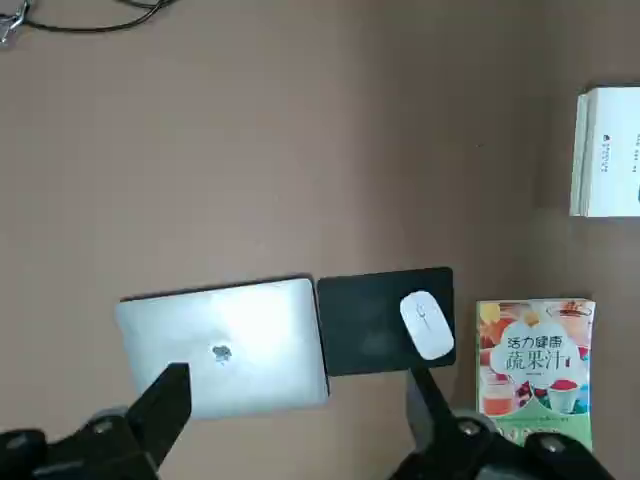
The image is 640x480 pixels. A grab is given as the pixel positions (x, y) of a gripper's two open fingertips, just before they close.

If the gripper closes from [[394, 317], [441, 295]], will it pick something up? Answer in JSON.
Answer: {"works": true}

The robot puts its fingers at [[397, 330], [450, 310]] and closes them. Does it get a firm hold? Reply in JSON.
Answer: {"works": true}

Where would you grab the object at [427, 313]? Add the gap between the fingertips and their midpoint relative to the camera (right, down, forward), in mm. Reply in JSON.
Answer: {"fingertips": [[401, 333], [448, 312]], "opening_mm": 78, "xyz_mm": [160, 120, 600]}

